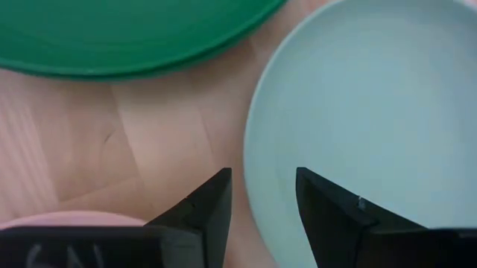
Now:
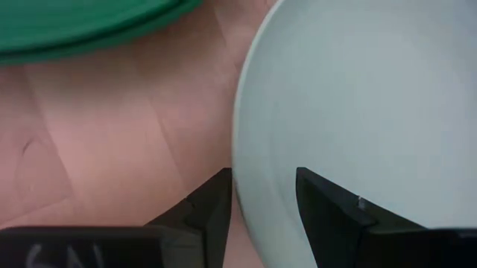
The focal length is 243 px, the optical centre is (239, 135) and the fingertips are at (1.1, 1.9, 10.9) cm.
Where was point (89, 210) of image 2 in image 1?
[148, 187]
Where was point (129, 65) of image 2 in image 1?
[184, 81]
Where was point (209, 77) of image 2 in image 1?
[243, 90]
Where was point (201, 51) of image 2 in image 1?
[238, 70]
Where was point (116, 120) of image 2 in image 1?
[172, 121]
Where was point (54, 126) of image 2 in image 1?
[127, 124]
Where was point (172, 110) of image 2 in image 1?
[214, 114]
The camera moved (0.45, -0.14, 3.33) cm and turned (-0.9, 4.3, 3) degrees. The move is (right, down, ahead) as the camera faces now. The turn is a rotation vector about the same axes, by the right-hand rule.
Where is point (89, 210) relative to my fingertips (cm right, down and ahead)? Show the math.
Match in image 1: (148, 187)
Lens distortion: small
Corrected for the turn = (148, 187) rotated by (0.9, -4.3, -3) degrees = (130, 190)
Disparity in x = 130 - 89 = 41 px
Pixels from centre = 130 - 239 = -109 px
Depth = (focal length * move right - pixels from centre * move ahead) / disparity = (243 * 0.45 - (-109) * 3.33) / 41 = (109.35 - (-362.97)) / 41 = 472.32 / 41 = 11.5 cm
Right of the camera = (x - centre x) * depth / focal length = (89 - 239) * 11.5 / 243 = -7.1 cm
Down from the camera = (y - centre y) * depth / focal length = (210 - 135) * 11.5 / 243 = 3.5 cm
From the fingertips = (right, down, depth) - fingertips = (-7.1, 3.5, 11.5) - (1.1, 1.9, 10.9) = (-8.2, 1.6, 0.6) cm
Between the fingers? no
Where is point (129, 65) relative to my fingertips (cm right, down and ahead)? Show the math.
Match in image 1: (184, 81)
Lens distortion: small
Corrected for the turn = (184, 81) rotated by (0.9, -4.3, -3) degrees = (161, 79)
Disparity in x = 161 - 129 = 32 px
Pixels from centre = 161 - 239 = -78 px
Depth = (focal length * move right - pixels from centre * move ahead) / disparity = (243 * 0.45 - (-78) * 3.33) / 32 = (109.35 - (-259.74)) / 32 = 369.09 / 32 = 11.5 cm
Right of the camera = (x - centre x) * depth / focal length = (129 - 239) * 11.5 / 243 = -5.2 cm
Down from the camera = (y - centre y) * depth / focal length = (65 - 135) * 11.5 / 243 = -3.3 cm
From the fingertips = (right, down, depth) - fingertips = (-5.2, -3.3, 11.5) - (1.1, 1.9, 10.9) = (-6.3, -5.2, 0.6) cm
Between the fingers? no
